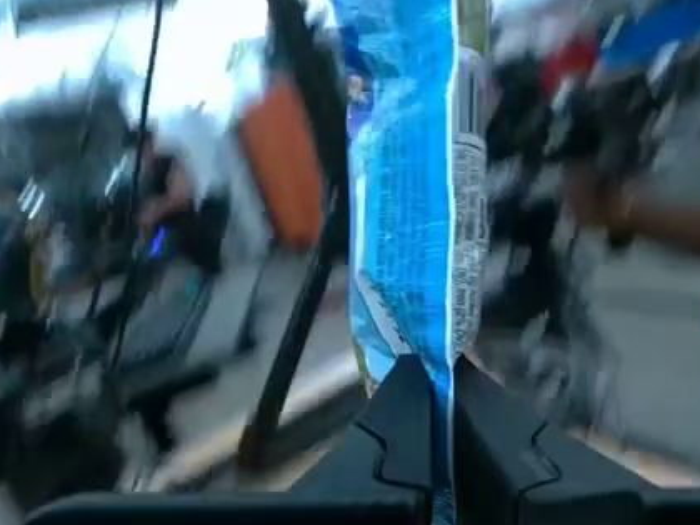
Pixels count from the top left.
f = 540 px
> Identify whichever of point (405, 125) and point (525, 234) lies farther from the camera. Format: JSON
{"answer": "point (525, 234)"}
> distance from camera to the bar near (412, 170)? I need it in centimetres. Format: JSON
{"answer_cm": 9.4}
> Would you say point (425, 145) or point (312, 417) is farther from the camera? Format: JSON
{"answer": "point (312, 417)"}
